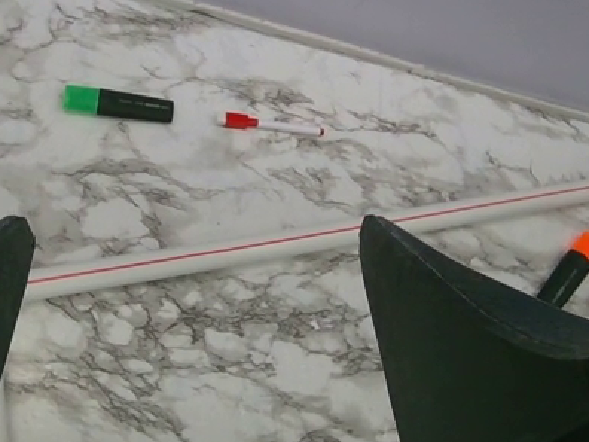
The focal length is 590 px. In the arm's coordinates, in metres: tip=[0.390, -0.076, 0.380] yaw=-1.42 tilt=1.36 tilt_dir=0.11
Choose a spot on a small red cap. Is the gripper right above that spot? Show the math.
Small red cap: pixel (235, 119)
Going straight down, the gripper lands at: (114, 386)
Gap right in the picture ≈ 0.098 m
Gap up in the picture ≈ 0.251 m
Picture right, in the arm's axes = (cos(yaw), sin(yaw)) = (cos(-1.42), sin(-1.42)) = (0.150, -0.989)
Picture up, in the arm's axes = (-sin(yaw), cos(yaw)) = (0.989, 0.150)
Move = gap right × picture right + gap up × picture up = 0.098 × (0.150, -0.989) + 0.251 × (0.989, 0.150) = (0.263, -0.059) m
New position = tip + move = (0.390, -0.076) + (0.263, -0.059) = (0.653, -0.135) m
Distance to move = √(0.263² + (-0.059)²) = 0.270 m
Lined up (within 0.02 m)? 0.270 ≥ 0.02, so no
